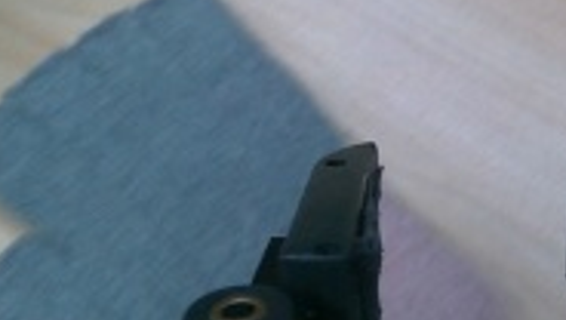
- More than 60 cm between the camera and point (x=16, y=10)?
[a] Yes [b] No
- b
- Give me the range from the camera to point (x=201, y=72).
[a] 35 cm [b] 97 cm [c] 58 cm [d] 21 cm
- d
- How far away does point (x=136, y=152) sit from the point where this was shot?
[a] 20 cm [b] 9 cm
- a
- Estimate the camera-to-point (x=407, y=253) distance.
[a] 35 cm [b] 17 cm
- b
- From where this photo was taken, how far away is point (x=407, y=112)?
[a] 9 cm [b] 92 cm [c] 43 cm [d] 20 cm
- d
